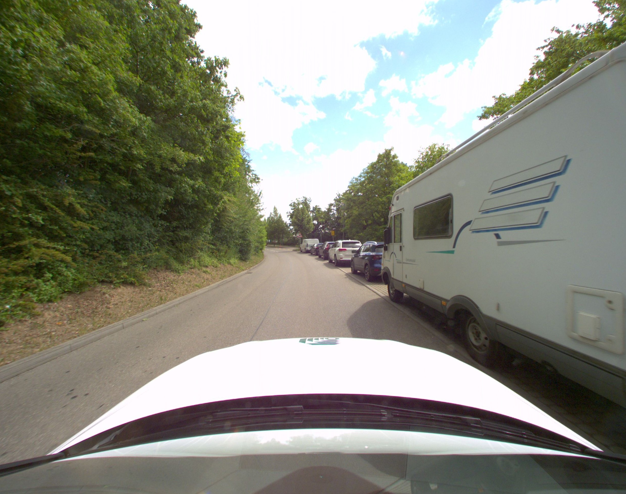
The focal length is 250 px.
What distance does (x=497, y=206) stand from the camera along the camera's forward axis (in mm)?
2518

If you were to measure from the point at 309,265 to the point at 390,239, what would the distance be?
12538 millimetres

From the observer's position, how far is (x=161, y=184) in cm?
828

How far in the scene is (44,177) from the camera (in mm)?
4895

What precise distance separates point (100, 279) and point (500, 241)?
7741 millimetres

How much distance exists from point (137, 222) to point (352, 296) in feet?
21.5

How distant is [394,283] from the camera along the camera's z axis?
18.7 ft

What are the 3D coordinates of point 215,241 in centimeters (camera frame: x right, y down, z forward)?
(-555, -31, 1409)

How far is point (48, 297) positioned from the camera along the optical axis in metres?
4.60

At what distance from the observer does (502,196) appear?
96.6 inches

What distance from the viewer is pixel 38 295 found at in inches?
174

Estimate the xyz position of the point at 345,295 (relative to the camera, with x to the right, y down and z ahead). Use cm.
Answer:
(97, 143, 736)

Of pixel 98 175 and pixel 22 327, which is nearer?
pixel 22 327

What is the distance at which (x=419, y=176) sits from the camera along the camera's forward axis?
4362 millimetres

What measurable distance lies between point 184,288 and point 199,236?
170 inches

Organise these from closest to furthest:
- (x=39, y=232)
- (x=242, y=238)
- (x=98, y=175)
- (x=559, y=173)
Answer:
(x=559, y=173) < (x=39, y=232) < (x=98, y=175) < (x=242, y=238)

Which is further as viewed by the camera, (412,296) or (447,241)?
(412,296)

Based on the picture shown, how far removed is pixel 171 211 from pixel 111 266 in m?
3.46

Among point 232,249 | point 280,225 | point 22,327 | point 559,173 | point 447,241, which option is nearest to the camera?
point 559,173

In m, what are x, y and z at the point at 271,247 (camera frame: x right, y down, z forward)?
(-9.80, 0.01, 58.69)

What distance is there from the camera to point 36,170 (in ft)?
15.6

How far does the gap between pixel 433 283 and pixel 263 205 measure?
15782mm

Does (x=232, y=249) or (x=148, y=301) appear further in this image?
(x=232, y=249)
